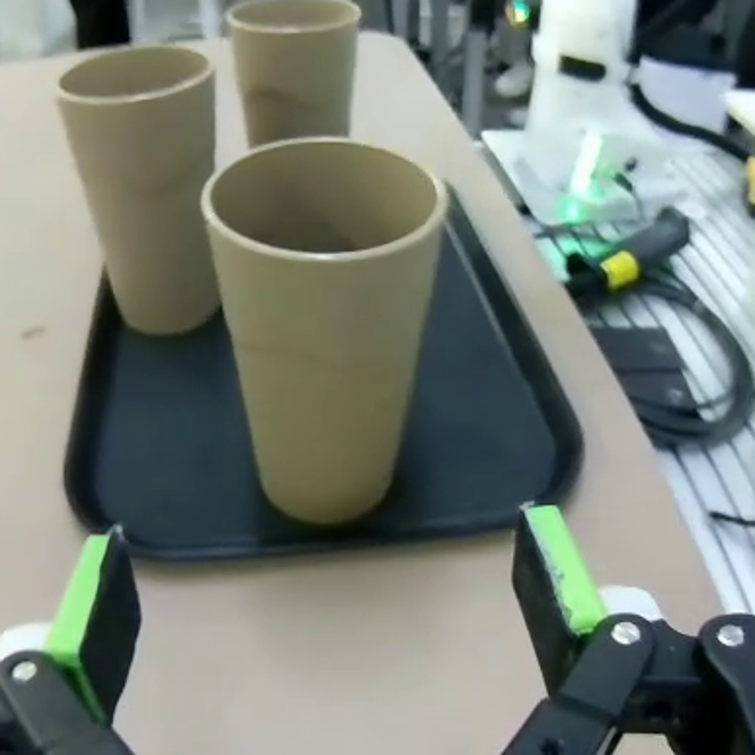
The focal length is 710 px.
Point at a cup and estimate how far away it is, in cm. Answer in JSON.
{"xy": [320, 227], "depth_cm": 29.8}
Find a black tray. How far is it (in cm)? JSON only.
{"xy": [157, 467], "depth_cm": 35.3}
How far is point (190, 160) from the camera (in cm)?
36.3
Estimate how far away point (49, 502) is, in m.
0.339
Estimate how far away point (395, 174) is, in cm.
27.3
